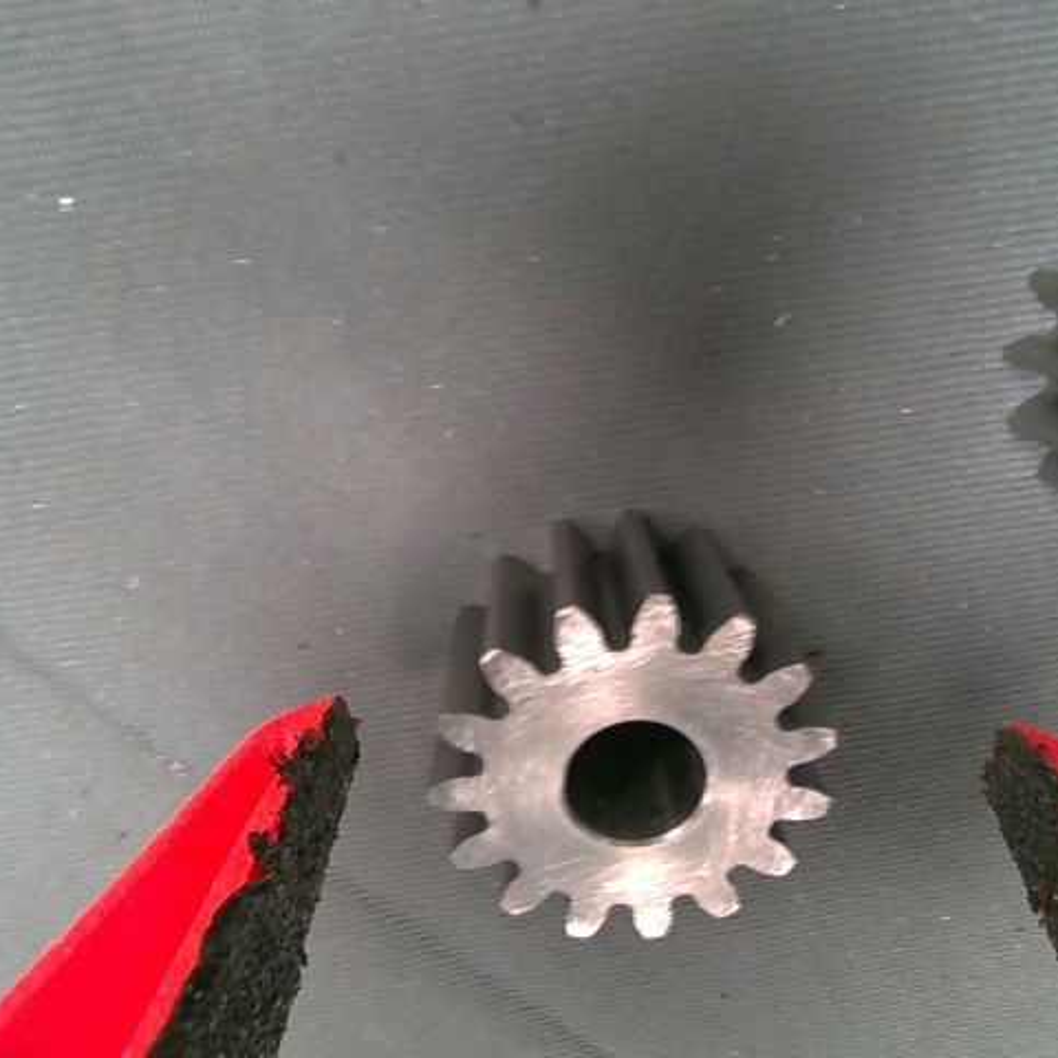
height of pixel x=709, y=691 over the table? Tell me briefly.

It's 2.5 centimeters up.

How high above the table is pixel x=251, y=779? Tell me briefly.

It's 3.1 centimeters up.

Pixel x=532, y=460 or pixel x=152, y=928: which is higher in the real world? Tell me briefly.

It's pixel x=152, y=928.

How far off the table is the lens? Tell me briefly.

The camera is at 9.7 centimeters.

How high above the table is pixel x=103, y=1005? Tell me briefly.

Its height is 5.3 centimeters.

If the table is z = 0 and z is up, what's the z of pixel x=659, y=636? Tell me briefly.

Its height is 2.5 centimeters.

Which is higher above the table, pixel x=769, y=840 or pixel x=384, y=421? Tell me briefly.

It's pixel x=769, y=840.

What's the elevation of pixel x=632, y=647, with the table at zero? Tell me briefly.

It's 2.5 centimeters up.

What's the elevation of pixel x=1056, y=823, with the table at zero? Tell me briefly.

Its height is 3.4 centimeters.

